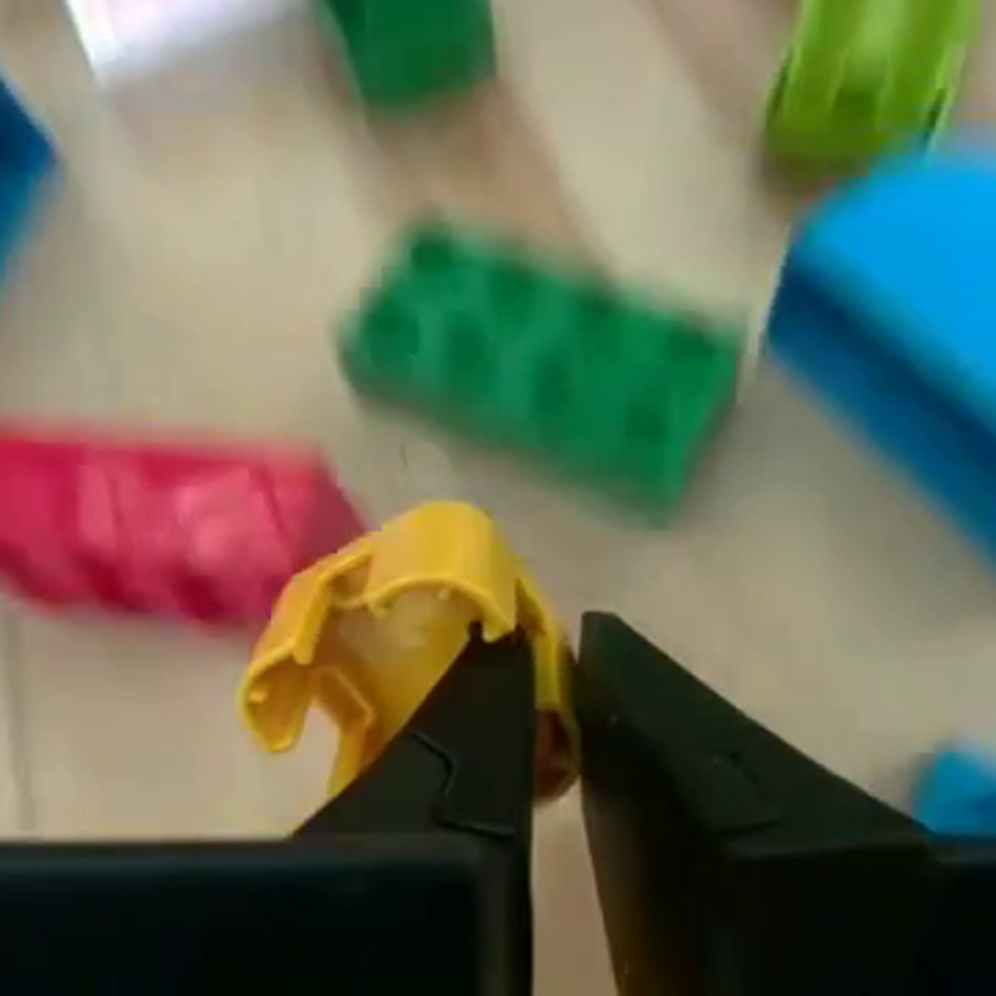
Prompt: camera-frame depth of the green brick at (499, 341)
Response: 15.4 centimetres

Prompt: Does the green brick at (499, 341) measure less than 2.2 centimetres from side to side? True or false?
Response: False

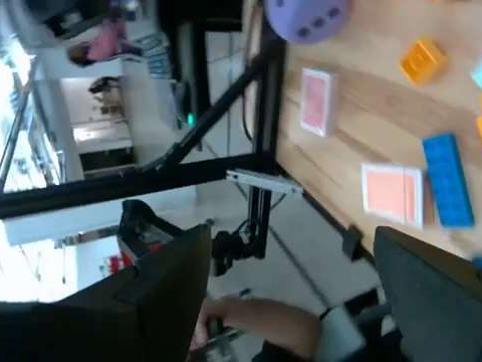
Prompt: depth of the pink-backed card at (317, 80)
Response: 48.4 centimetres

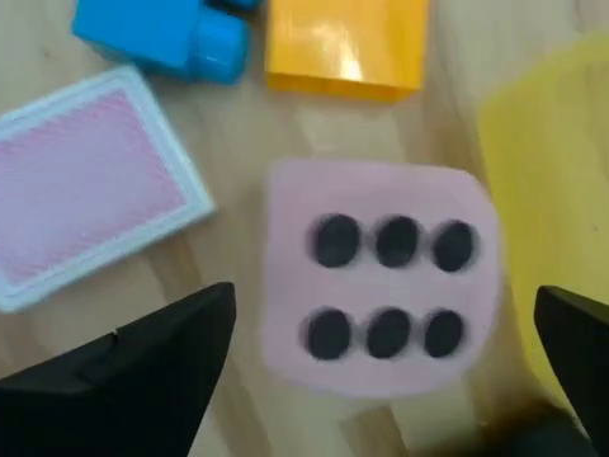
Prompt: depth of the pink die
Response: 12.9 centimetres

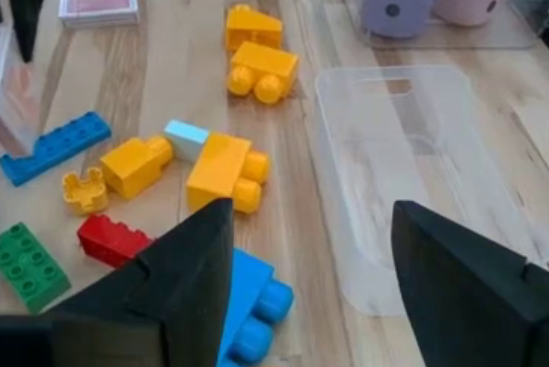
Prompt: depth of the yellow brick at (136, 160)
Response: 41.3 centimetres

